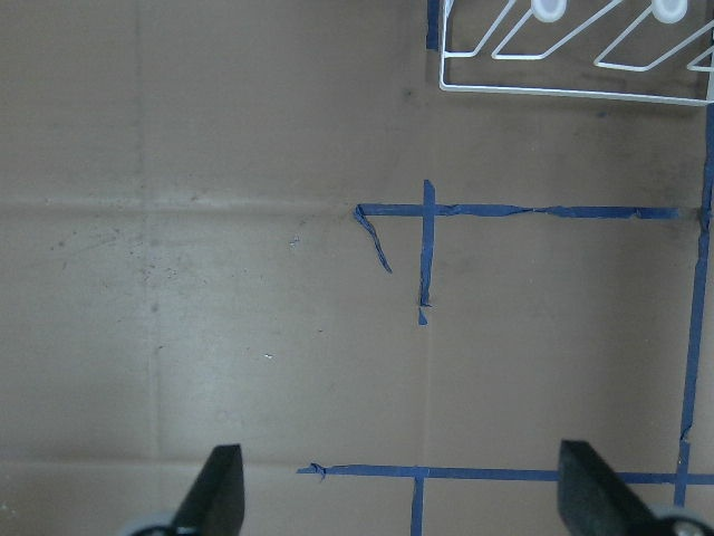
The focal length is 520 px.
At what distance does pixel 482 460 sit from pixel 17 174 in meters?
0.494

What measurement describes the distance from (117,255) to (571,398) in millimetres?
429

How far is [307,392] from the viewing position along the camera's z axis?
0.475 metres

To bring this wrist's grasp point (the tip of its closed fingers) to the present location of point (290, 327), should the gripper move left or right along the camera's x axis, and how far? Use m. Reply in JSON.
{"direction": "left", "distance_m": 0.074}

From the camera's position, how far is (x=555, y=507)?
47.8 centimetres

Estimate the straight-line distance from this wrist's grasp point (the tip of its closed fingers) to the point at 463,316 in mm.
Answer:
313

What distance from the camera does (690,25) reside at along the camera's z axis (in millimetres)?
427

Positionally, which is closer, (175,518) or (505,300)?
(175,518)

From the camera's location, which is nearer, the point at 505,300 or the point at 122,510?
the point at 505,300

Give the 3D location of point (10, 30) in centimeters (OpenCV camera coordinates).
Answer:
(-30.4, -20.7, 44.9)

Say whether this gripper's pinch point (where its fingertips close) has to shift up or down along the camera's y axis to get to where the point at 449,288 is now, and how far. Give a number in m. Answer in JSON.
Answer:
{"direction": "up", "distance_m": 0.039}

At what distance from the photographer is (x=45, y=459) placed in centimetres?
49.2

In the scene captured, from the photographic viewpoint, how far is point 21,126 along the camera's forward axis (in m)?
0.458

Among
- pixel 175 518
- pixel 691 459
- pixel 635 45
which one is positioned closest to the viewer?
pixel 175 518

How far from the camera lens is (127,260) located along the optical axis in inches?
18.41

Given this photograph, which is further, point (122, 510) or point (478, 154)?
point (122, 510)

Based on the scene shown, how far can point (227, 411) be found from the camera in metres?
0.480

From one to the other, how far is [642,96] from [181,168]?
0.397 meters

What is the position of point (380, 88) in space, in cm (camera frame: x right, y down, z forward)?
(1.8, -15.3, 44.3)

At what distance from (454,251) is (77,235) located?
338 mm

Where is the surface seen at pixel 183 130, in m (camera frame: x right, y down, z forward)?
(-0.153, -0.120, 0.453)

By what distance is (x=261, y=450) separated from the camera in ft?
1.583

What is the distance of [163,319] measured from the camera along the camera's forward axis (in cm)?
47.3

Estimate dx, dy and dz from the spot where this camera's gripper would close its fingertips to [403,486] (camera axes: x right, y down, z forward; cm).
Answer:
(2.9, 14.5, 32.1)

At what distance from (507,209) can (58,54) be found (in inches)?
16.25

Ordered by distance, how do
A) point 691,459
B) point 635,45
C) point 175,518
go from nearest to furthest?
1. point 175,518
2. point 635,45
3. point 691,459

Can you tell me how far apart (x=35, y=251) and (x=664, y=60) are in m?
0.573
